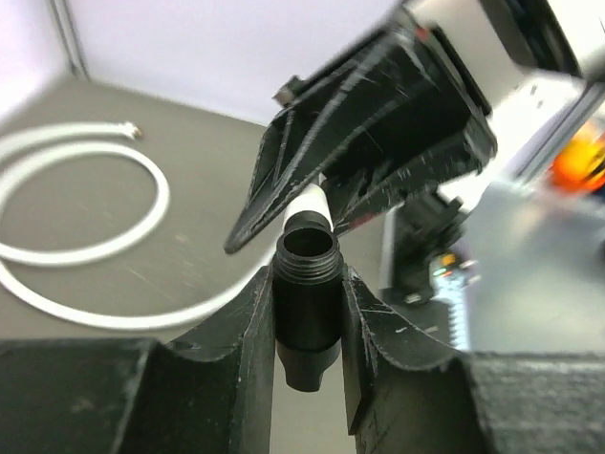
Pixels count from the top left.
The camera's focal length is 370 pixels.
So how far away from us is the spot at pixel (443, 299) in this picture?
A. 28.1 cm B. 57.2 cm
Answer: B
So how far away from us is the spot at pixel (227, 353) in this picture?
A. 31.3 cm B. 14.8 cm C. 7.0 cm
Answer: C
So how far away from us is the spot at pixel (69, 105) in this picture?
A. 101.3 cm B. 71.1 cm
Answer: B
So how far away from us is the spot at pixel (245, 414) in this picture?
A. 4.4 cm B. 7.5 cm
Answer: B
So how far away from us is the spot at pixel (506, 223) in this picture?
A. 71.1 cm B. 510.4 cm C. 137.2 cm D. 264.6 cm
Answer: A
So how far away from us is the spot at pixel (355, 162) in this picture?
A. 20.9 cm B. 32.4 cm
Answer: A
